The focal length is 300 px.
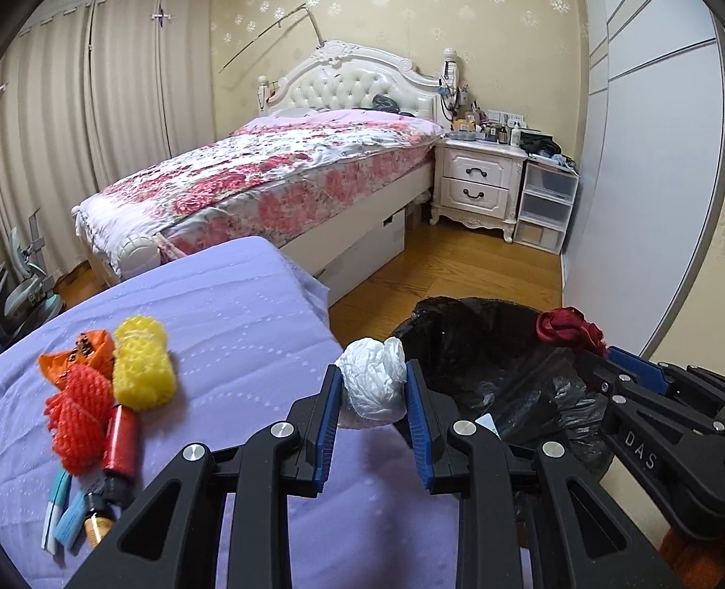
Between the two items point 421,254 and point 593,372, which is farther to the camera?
point 421,254

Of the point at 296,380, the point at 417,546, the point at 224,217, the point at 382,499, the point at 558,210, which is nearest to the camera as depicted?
the point at 417,546

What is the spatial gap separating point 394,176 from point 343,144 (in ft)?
1.150

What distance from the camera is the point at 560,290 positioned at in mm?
1254

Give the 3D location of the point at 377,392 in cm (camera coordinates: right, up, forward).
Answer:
(0.6, -3.8, 11.0)

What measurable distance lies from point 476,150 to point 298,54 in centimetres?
190.4

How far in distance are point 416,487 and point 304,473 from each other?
0.092 m

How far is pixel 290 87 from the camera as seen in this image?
215.0 centimetres

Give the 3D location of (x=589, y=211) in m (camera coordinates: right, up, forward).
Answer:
(1.014, 0.380, 1.007)

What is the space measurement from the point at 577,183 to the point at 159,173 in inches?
84.31

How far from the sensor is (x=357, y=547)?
102 millimetres

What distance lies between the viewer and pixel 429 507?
11.7 cm

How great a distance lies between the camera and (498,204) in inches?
60.65

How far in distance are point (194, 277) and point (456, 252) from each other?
146.0cm

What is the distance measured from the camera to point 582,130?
4.114 ft

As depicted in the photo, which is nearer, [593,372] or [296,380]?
[593,372]

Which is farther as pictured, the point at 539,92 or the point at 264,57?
the point at 264,57

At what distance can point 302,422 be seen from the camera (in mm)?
84

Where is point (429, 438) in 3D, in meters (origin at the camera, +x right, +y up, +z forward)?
(0.018, -0.040, 0.074)

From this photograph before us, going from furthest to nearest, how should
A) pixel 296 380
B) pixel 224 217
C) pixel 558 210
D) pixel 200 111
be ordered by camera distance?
pixel 200 111, pixel 558 210, pixel 224 217, pixel 296 380

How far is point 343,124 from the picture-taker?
153.2cm

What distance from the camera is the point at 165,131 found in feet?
6.862

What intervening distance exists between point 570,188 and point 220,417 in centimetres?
183.0
